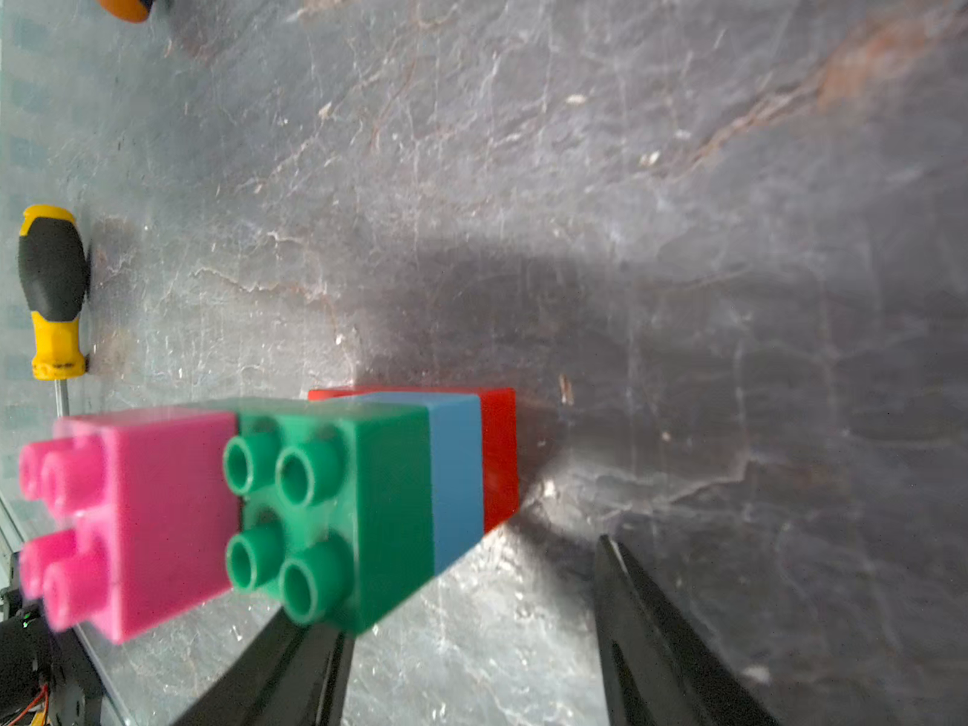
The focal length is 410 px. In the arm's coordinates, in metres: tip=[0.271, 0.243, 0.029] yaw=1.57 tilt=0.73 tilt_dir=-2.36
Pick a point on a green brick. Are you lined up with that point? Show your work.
Green brick: pixel (337, 497)
Going straight down, the gripper lands at: (511, 550)
Error right in the picture ≈ -0.004 m
Error up in the picture ≈ 0.028 m
Picture right, in the arm's axes = (cos(yaw), sin(yaw)) = (cos(1.57), sin(1.57)) = (0.001, 1.000)
Picture up, in the arm's axes = (-sin(yaw), cos(yaw)) = (-1.000, 0.001)
Move = error right · picture right + error up · picture up = -0.004 · (0.001, 1.000) + 0.028 · (-1.000, 0.001) = (-0.028, -0.004) m
Goal = tip + move = (0.271, 0.243) + (-0.028, -0.004) = (0.243, 0.239) m
Length of the move = √((-0.028)² + (-0.004)²) = 0.028 m
Lined up (within 0.02 m)? 0.028 ≥ 0.02, so no
